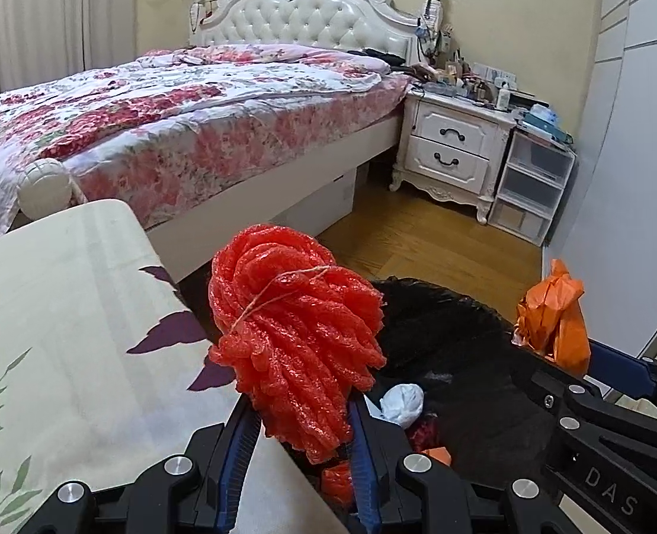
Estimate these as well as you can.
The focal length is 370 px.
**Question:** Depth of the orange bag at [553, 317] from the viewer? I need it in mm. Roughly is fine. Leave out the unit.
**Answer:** 142

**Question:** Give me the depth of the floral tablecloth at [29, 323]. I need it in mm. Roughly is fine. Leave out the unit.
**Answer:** 176

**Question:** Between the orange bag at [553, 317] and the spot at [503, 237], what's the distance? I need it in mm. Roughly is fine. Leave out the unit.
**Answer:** 1683

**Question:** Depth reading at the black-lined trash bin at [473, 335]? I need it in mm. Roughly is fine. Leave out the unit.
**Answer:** 341

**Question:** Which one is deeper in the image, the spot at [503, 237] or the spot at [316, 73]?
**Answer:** spot at [503, 237]

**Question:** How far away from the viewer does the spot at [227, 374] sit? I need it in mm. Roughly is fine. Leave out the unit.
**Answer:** 178

